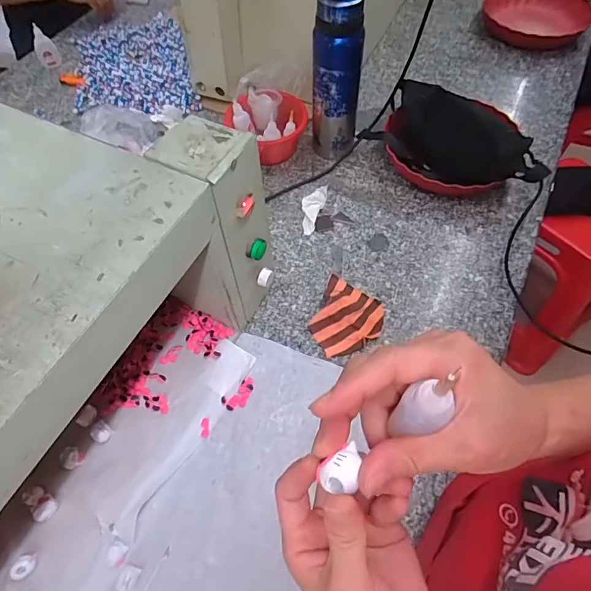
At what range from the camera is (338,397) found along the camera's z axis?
7.90 inches

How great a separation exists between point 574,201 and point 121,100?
1.088 meters

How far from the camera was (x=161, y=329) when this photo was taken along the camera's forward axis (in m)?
0.633

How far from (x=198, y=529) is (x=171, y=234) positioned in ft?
1.166

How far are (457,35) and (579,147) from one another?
0.942 metres

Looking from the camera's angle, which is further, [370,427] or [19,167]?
[19,167]

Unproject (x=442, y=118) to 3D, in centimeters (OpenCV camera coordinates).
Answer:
(25.6, -30.9, 75.8)

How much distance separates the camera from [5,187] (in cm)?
40.8

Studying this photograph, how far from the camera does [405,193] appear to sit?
79.3 centimetres

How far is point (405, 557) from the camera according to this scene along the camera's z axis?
25.4 cm

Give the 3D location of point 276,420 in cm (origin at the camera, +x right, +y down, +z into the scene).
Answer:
(-2.5, 16.7, 58.3)

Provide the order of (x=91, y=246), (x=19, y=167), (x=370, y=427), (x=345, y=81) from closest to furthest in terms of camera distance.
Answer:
1. (x=370, y=427)
2. (x=91, y=246)
3. (x=19, y=167)
4. (x=345, y=81)

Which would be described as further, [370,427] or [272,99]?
[272,99]

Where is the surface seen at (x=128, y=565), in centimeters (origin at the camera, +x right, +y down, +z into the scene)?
(-18.8, 30.3, 48.9)

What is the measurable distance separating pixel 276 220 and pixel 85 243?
43.1 centimetres

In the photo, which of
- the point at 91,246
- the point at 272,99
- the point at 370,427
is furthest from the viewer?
the point at 272,99

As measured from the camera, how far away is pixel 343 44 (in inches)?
25.78

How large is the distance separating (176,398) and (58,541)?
0.199m

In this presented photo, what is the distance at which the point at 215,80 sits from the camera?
876mm

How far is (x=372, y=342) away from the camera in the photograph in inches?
25.06

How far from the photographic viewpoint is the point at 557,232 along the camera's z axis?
1.067m

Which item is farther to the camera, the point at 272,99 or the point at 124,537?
the point at 272,99

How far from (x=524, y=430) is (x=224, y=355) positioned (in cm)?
45.1
